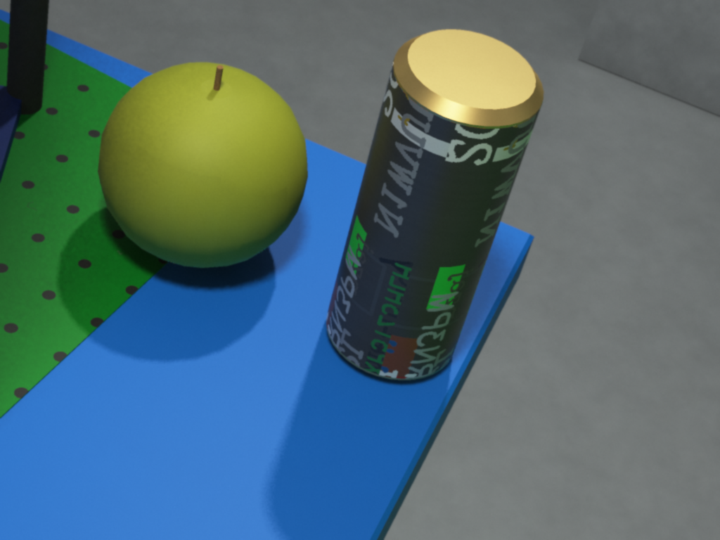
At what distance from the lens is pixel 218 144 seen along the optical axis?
545 millimetres

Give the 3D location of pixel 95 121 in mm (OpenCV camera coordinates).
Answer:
(-117, -66, 651)

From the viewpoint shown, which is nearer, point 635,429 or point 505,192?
point 505,192

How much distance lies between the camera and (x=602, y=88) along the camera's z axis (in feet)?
7.79

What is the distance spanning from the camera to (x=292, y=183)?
566 mm

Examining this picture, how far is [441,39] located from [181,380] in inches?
6.31

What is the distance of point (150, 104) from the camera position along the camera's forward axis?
55.4 centimetres

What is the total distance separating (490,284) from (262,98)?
0.436 ft

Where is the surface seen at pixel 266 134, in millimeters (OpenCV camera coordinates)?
(-35, -51, 555)

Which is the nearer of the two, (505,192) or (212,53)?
(505,192)

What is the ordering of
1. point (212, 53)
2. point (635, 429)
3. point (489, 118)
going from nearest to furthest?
point (489, 118) → point (635, 429) → point (212, 53)

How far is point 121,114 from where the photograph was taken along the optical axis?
22.09 inches

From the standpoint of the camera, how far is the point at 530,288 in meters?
1.99

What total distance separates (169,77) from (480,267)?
140mm

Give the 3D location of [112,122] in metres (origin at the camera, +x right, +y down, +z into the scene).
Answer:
(-0.095, -0.057, 0.565)

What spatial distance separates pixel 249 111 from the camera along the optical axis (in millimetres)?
556

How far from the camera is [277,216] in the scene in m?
0.57

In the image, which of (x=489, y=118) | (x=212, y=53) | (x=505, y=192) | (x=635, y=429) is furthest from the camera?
(x=212, y=53)

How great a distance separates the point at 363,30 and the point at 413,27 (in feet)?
0.30

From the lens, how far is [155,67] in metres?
2.18

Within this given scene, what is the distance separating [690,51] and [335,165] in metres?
1.78
